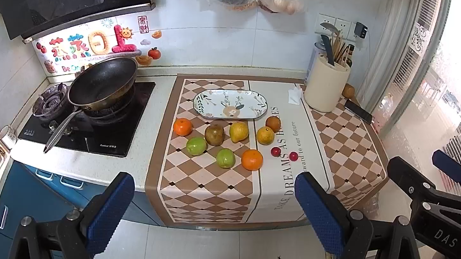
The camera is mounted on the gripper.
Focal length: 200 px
Query: How long is the oval plate located at (223, 104) physically (metres)? Tell me briefly.
Result: About 0.281 metres.
Query: Which sits closer to the camera, the green fruit located at (225, 158) or the oval plate located at (223, 104), in this frame? Tell me briefly.
Result: The green fruit, by the look of it.
